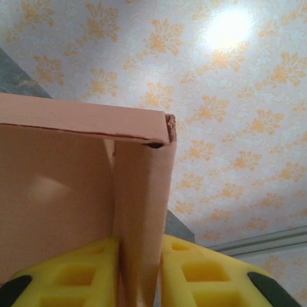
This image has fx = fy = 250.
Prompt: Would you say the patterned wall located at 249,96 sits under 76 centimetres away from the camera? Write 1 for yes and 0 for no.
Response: 1

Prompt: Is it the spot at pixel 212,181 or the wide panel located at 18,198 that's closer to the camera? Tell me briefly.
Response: The wide panel located at 18,198, it seems.

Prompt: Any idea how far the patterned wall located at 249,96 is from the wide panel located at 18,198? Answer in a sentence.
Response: The distance is about 38.0 centimetres.

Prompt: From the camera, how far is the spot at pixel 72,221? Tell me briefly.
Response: About 13.4 centimetres from the camera.

